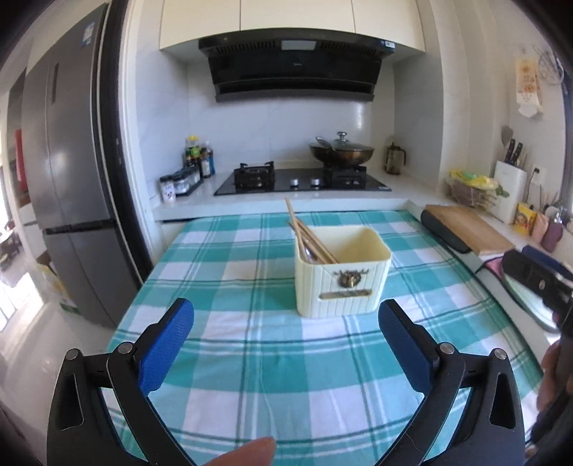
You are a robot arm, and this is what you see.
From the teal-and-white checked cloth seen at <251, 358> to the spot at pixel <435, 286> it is 434 millimetres.
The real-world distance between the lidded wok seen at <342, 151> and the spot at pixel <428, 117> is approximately 519 millimetres.
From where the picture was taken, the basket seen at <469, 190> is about 678 millimetres away.
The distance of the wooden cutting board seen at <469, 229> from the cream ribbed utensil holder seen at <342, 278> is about 504 millimetres.
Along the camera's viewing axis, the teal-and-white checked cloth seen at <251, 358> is 316 millimetres out.
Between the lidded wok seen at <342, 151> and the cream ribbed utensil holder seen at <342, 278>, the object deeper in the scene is the lidded wok.
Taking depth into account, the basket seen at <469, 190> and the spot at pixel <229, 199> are 1004 millimetres apart.
